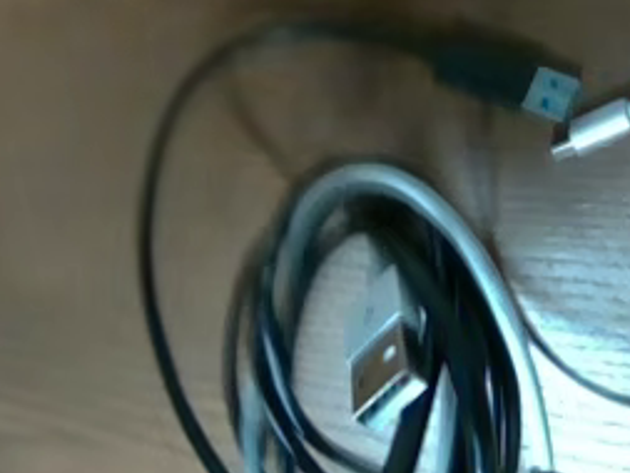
Quick check: how far is the spot at pixel (x=347, y=282) from the spot at pixel (x=245, y=436)? Report lengths in centimetres. Reply in plain English.
Straight line: 8.1 centimetres.
Give me the depth of the spot at pixel (x=347, y=282). Report lengths in centimetres. Reply in plain English.
Somewhere near 27.1 centimetres.
i need the depth for the spot at pixel (x=210, y=11)
Report lengths in centimetres. Reply in plain English.
I'd estimate 26.6 centimetres.
Estimate how far from the lens the spot at pixel (x=606, y=297) is. Report lengths in centimetres. Reply in plain English.
Roughly 23.5 centimetres.
What's the depth to the spot at pixel (x=48, y=431)? Report lengths in centimetres. Reply in plain English.
Estimated at 36.0 centimetres.
what depth is the spot at pixel (x=103, y=175) at
Report lengths in centimetres. Reply in plain English.
About 30.5 centimetres from the camera.
Find the distance between the spot at pixel (x=58, y=140) and the camera. Report lengths in centimetres. Reply in plain English.
30.9 centimetres.
